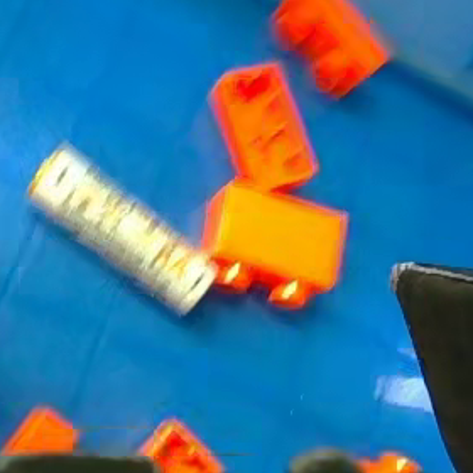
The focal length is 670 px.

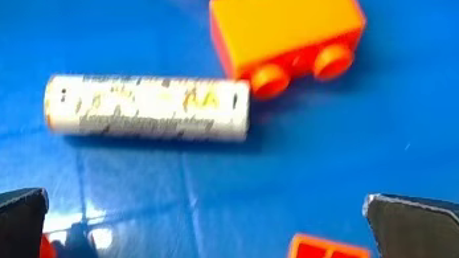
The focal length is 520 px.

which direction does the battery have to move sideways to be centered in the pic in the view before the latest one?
Right.
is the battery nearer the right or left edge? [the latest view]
Left.
